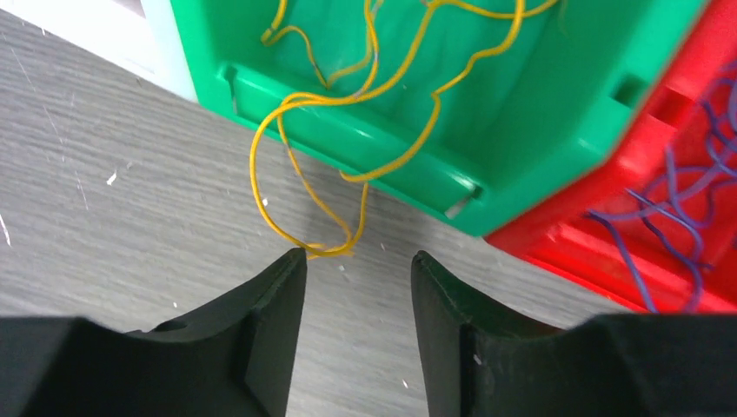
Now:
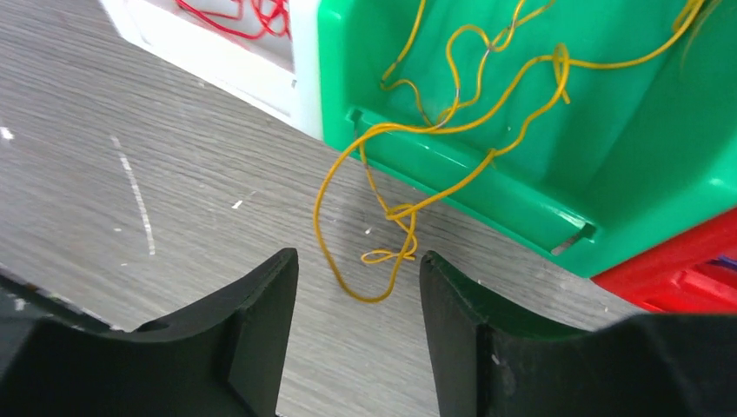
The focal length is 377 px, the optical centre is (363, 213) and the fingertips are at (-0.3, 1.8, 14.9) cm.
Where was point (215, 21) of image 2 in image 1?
out of view
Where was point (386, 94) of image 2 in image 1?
[271, 47]
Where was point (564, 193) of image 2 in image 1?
[456, 155]
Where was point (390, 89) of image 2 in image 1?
[275, 40]
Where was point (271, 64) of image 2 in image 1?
[116, 5]
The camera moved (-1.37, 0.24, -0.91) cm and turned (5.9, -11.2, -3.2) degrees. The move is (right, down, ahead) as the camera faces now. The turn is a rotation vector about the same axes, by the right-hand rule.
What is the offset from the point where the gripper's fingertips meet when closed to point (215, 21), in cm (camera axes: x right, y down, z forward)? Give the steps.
Match in image 1: out of view, so can't triangulate
Depth ~ 19.8 cm
Right of the camera ~ -7.9 cm
Down from the camera ~ -10.2 cm
Offset = (right, down, depth) - fingertips = (-7.9, -10.2, 19.8) - (-0.3, 1.8, 14.9) = (-7.6, -12.0, 4.9) cm
Between the fingers? no
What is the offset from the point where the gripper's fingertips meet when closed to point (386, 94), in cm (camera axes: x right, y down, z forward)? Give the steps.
Match in image 1: (271, 47)
Lens distortion: small
Without the rotation = (271, 47) rotated by (-5.9, 11.2, 3.2) degrees = (356, 92)
Disparity in x = 356 - 386 = -30 px
Pixels from centre = 356 - 363 = -7 px
Depth = (focal length * move right - pixels from centre * move ahead) / disparity = (377 * (-1.37) - (-7) * (-0.91)) / (-30) = (-516.49 - 6.37) / (-30) = -522.86 / (-30) = 17.4 cm
Right of the camera = (x - centre x) * depth / focal length = (386 - 363) * 17.4 / 377 = 1.1 cm
Down from the camera = (y - centre y) * depth / focal length = (94 - 213) * 17.4 / 377 = -5.5 cm
Offset = (right, down, depth) - fingertips = (1.1, -5.5, 17.4) - (-0.3, 1.8, 14.9) = (1.4, -7.3, 2.5) cm
Between the fingers? no
